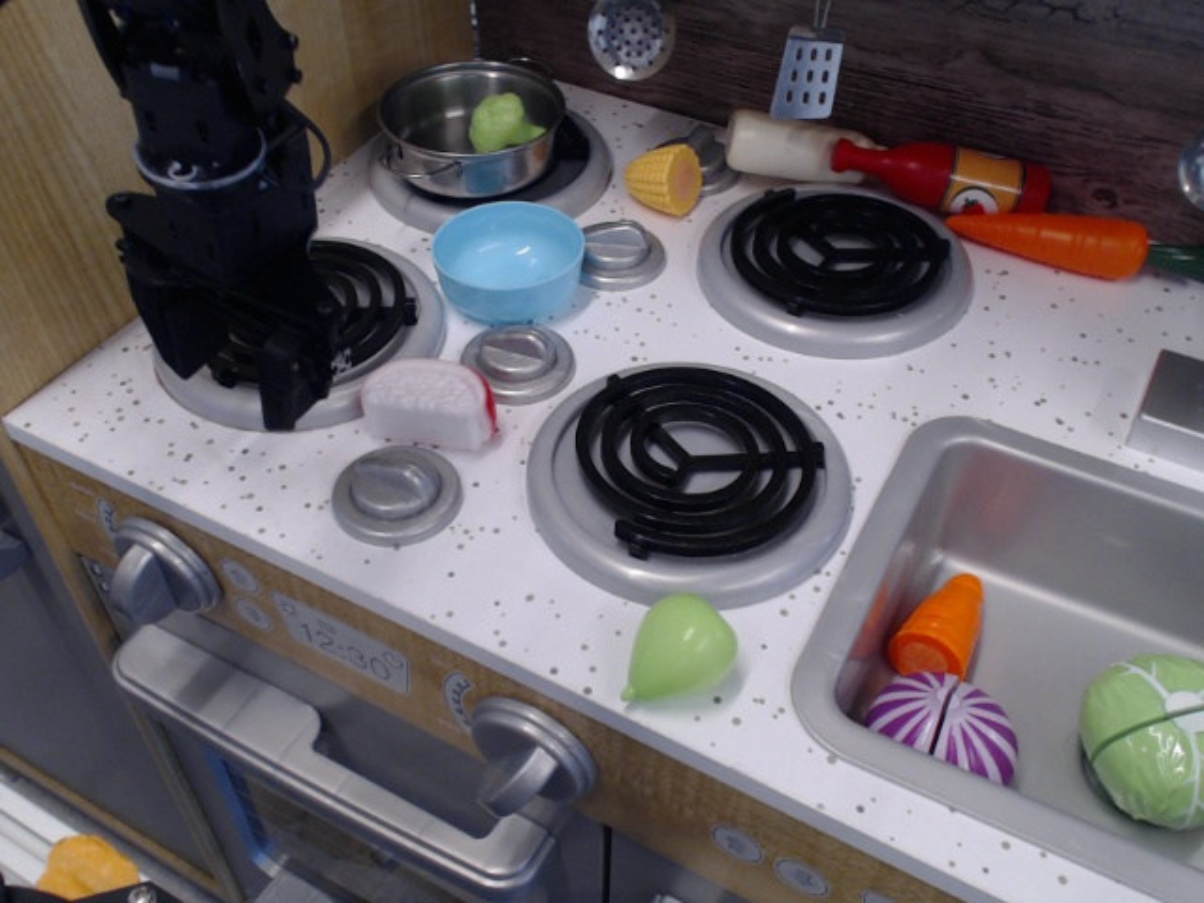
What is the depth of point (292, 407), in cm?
41.4
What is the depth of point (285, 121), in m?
0.375
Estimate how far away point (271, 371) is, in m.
0.400
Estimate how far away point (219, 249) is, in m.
0.374
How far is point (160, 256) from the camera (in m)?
0.412
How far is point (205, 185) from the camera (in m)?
0.350
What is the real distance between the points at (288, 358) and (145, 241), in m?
0.074
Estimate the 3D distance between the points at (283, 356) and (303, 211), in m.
0.053
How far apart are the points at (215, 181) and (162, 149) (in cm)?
1.9
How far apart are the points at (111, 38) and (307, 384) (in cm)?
13.8
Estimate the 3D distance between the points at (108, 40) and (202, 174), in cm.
4.4
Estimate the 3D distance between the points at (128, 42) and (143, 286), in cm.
9.6
